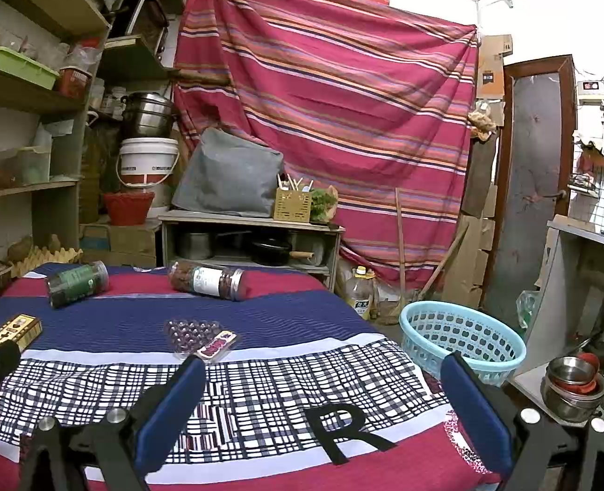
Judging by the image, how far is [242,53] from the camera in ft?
4.163

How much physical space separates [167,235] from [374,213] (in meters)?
1.151

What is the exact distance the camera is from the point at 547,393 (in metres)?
0.623

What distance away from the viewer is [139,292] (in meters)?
0.476

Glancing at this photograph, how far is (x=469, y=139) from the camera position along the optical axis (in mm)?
1659

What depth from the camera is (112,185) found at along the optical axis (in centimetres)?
115.8

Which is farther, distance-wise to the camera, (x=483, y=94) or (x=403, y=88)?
(x=483, y=94)

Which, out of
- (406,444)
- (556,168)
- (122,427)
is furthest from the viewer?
(556,168)

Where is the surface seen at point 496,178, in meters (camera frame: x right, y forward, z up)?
(1.305, 1.599, 0.490)

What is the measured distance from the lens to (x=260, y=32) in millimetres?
1237

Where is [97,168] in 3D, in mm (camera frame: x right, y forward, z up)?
(-912, 1014, 364)

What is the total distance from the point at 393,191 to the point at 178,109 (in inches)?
51.90

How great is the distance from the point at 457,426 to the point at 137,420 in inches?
11.71

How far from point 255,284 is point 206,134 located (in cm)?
90.9

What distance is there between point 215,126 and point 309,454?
58.26 inches

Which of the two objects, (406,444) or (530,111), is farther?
(530,111)

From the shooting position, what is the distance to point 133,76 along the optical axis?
3.716 feet

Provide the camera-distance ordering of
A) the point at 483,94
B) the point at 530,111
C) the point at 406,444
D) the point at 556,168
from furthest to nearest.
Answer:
the point at 483,94 > the point at 530,111 > the point at 556,168 > the point at 406,444

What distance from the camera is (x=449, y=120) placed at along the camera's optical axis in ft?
5.294

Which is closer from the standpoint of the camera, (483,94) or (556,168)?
(556,168)

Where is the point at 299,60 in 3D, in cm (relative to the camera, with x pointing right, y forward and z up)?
(-2.9, 131.6, 99.3)

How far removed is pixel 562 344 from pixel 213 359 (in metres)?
1.487

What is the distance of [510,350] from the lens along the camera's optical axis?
41.4 cm
